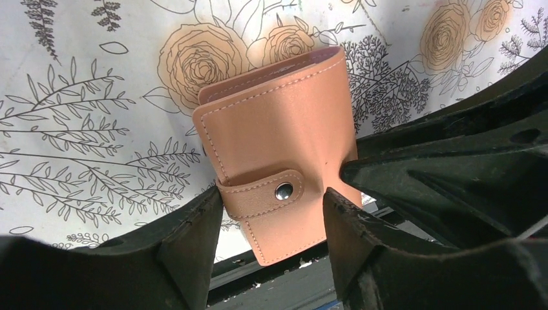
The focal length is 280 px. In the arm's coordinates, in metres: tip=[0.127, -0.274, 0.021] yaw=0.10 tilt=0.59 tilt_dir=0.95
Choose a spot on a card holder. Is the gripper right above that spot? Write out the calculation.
Card holder: at (273, 119)
Where the gripper would land: (271, 192)
Gap right in the image ≈ -0.004 m
Gap up in the image ≈ 0.045 m
Image right, in the arm's axes = (cos(yaw), sin(yaw)) = (cos(0.10), sin(0.10)) = (0.995, 0.100)
Image up, in the arm's axes = (-sin(yaw), cos(yaw)) = (-0.100, 0.995)
Move = gap right × image right + gap up × image up = -0.004 × (0.995, 0.100) + 0.045 × (-0.100, 0.995) = (-0.008, 0.044) m
New position = tip + move = (0.127, -0.274) + (-0.008, 0.044) = (0.119, -0.230) m
Distance to move = √((-0.008)² + 0.044²) = 0.045 m
Lined up (within 0.02 m)? 0.045 ≥ 0.02, so no
